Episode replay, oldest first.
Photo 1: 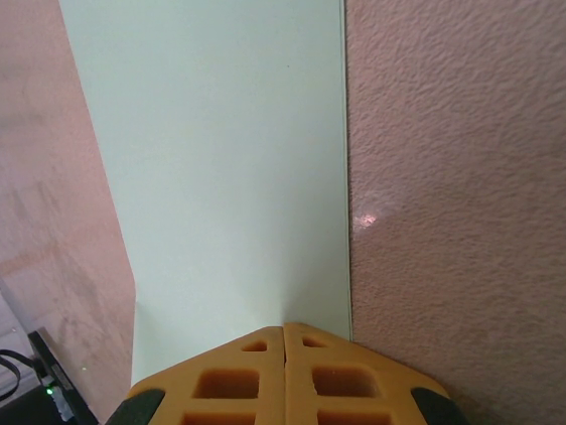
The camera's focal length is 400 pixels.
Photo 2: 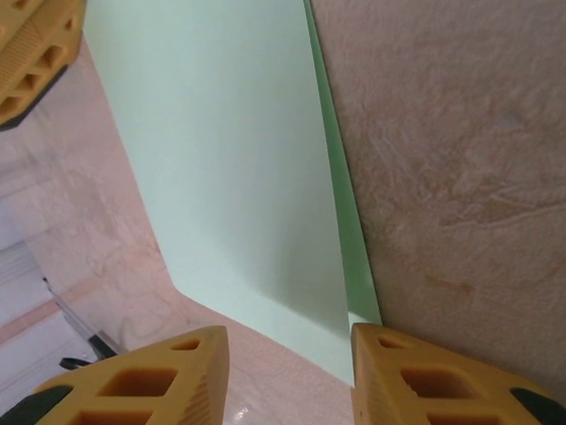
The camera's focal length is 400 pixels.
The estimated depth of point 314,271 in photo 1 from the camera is 7.8 cm.
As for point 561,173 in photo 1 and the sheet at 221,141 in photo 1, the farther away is the sheet at 221,141 in photo 1.
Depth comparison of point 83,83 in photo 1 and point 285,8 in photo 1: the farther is point 83,83 in photo 1.
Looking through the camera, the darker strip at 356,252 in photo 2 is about 8.7 cm away.
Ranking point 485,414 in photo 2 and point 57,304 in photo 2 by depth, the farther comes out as point 57,304 in photo 2.
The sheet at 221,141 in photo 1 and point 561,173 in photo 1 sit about 6.1 cm from each other.
